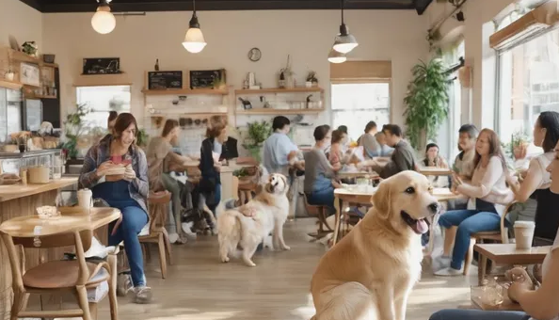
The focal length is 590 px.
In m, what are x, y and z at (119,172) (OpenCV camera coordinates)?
(-1.16, 0.09, 4.32)

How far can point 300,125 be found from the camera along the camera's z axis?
10.4 metres

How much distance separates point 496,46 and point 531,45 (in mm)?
468

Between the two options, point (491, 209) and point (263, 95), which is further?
point (263, 95)

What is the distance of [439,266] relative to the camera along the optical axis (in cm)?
539

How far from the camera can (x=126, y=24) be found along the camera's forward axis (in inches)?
411

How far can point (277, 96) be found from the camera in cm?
1038

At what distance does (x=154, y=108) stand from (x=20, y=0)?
2691mm

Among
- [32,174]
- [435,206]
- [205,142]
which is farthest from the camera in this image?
[205,142]

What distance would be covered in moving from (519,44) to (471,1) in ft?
4.14

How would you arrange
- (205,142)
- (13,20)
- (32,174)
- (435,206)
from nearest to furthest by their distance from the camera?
(435,206) < (32,174) < (205,142) < (13,20)

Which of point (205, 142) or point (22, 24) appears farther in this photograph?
point (22, 24)

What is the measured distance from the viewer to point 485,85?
713cm

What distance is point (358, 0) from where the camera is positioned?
10.0 metres

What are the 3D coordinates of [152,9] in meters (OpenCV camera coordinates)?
(-2.19, -2.59, 10.26)

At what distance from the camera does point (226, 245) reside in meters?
5.95

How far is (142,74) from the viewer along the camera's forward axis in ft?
34.2

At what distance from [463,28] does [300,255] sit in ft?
13.6

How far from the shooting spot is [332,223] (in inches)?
312

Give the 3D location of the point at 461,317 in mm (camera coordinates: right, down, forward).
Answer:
(644, 557, 2072)

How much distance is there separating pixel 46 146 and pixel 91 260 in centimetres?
601

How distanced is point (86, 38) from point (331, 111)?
4513 millimetres

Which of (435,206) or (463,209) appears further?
(463,209)
